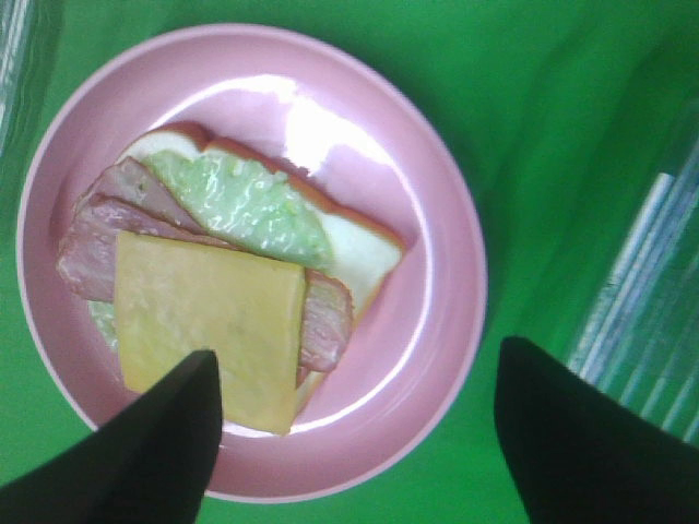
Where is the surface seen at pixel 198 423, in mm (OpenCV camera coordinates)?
(-29, 34, 104)

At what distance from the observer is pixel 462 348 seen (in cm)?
23.1

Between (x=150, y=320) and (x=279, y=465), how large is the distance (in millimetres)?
93

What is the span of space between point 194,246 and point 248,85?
7.4 cm

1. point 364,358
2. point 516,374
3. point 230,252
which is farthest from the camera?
point 364,358

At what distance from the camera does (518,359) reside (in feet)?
0.349

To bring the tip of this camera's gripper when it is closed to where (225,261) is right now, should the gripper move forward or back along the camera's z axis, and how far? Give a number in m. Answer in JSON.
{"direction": "forward", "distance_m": 0.111}

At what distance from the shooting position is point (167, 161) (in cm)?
23.4

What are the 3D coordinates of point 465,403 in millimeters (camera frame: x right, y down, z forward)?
(56, 77, 264)

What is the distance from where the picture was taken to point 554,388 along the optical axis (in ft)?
0.312

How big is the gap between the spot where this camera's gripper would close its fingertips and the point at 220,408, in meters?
0.029

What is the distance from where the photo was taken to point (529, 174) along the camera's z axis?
24.0cm

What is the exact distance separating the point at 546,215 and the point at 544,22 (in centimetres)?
8.1

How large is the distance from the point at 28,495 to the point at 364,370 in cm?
20.4

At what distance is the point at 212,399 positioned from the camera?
0.113 metres

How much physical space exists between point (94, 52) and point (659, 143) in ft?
0.828

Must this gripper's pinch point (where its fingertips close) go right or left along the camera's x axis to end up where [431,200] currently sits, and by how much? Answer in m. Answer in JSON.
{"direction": "right", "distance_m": 0.035}

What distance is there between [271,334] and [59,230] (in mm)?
114

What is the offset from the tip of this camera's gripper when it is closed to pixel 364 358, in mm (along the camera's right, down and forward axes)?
(7, 25, 143)

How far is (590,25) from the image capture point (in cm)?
22.6

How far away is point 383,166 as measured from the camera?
24.1 cm

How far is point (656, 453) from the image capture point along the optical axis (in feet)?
0.246

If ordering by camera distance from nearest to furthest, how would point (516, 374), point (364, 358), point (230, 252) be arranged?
point (516, 374) → point (230, 252) → point (364, 358)

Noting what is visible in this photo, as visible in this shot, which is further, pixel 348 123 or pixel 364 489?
pixel 364 489

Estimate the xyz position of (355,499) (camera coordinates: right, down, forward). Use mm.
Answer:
(3, 131, 281)

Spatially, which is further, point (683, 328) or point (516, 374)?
point (683, 328)

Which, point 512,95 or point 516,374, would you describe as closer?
point 516,374
